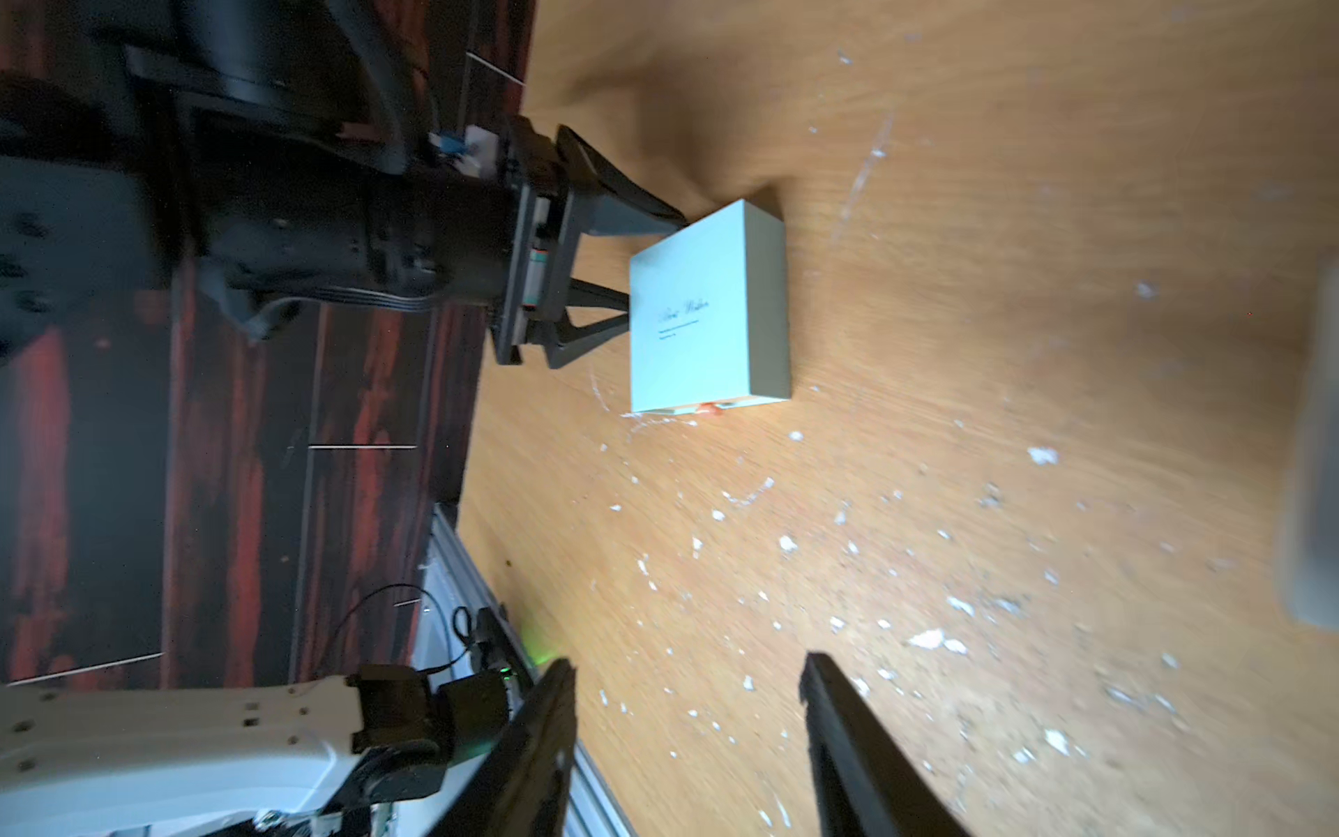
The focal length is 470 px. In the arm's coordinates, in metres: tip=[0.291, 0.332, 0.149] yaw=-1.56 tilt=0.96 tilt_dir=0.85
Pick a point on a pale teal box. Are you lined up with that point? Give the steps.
Pale teal box: at (708, 326)
Going straight down, the gripper lands at: (931, 581)
Offset right in the picture ≈ -0.084 m
Offset up in the picture ≈ 0.109 m
Picture right, in the arm's axes = (cos(yaw), sin(yaw)) = (cos(-1.56), sin(-1.56)) = (0.011, -1.000)
Picture up, in the arm's axes = (-sin(yaw), cos(yaw)) = (1.000, 0.011)
Move = offset right × picture right + offset up × picture up = -0.084 × (0.011, -1.000) + 0.109 × (1.000, 0.011) = (0.108, 0.085) m
New position = tip + move = (0.291, 0.332) + (0.108, 0.085) = (0.399, 0.417) m
Length of the move = √(0.108² + 0.085²) = 0.137 m
Lined up (within 0.02 m)? 0.137 ≥ 0.02, so no
